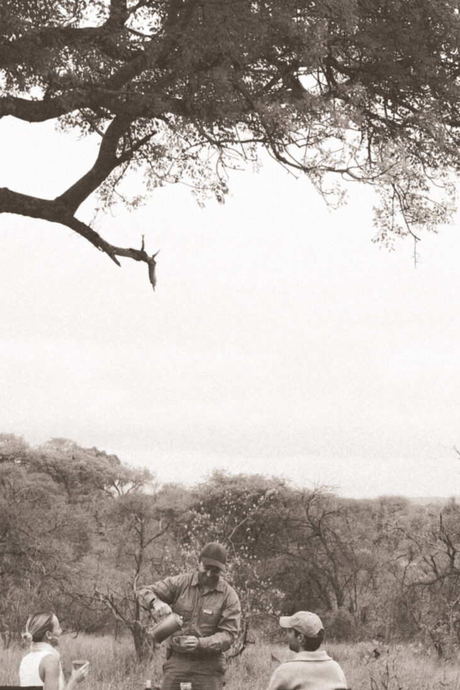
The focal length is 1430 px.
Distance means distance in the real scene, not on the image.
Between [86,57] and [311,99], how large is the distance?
83.7 inches

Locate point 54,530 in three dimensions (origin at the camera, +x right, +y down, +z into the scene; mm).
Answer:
(-4306, 4504, 35498)

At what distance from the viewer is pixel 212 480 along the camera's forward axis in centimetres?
3871

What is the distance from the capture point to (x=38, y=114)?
44.3 feet

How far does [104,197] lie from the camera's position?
622 inches

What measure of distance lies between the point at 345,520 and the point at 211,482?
359 cm

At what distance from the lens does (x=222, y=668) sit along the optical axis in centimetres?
1072

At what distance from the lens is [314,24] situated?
12359 mm

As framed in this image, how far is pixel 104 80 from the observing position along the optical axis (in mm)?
13029

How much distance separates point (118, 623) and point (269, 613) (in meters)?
2.94

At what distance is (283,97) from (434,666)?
10723 millimetres

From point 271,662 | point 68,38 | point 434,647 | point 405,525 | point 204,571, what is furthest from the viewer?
point 405,525

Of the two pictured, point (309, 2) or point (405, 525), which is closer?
point (309, 2)

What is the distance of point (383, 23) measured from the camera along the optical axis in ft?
44.4

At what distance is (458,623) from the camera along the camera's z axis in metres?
25.6

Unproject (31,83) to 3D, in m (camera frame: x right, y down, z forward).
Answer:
(-1.94, -2.55, 13.81)

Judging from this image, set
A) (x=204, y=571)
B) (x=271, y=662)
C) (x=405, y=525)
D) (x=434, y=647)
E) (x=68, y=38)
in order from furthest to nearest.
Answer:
(x=405, y=525), (x=434, y=647), (x=271, y=662), (x=68, y=38), (x=204, y=571)

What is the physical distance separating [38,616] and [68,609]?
68.8ft

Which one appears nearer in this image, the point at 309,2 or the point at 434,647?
the point at 309,2

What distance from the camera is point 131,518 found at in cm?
3763

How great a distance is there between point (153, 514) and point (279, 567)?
4.05m

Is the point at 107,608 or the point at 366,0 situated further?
the point at 107,608

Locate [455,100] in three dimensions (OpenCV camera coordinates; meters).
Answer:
(2.24, -2.42, 14.27)
